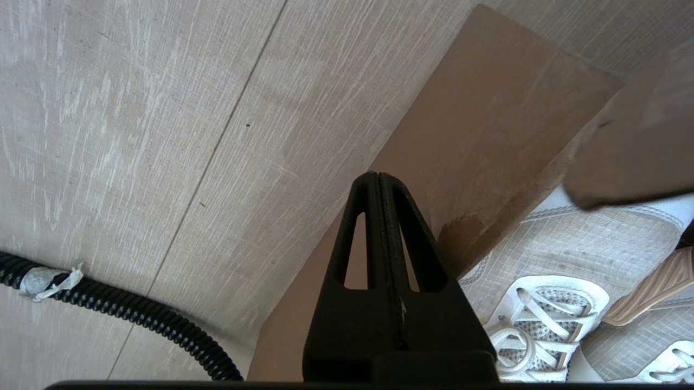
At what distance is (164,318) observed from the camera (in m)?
0.321

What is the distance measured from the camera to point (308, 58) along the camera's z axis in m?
0.209

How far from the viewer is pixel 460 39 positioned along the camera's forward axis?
0.193 meters

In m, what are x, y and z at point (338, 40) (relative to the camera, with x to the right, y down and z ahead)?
(-0.005, -0.092, 0.202)

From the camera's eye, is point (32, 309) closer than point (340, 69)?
No

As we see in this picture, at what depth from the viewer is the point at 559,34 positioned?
0.631 feet

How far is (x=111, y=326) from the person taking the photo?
1.211ft

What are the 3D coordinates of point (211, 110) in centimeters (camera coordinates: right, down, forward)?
(-8.9, -5.9, 23.2)

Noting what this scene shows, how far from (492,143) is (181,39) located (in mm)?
186

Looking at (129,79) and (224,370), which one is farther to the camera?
(224,370)

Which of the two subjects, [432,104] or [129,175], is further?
[129,175]

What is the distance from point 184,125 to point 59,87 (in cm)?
8.1

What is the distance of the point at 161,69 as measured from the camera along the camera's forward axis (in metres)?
0.218

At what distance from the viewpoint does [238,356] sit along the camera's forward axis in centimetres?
38.1

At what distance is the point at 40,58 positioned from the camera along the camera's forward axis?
0.220m

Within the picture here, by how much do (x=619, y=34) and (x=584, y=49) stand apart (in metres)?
0.017

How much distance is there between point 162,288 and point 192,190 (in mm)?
125

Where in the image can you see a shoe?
[547,303]
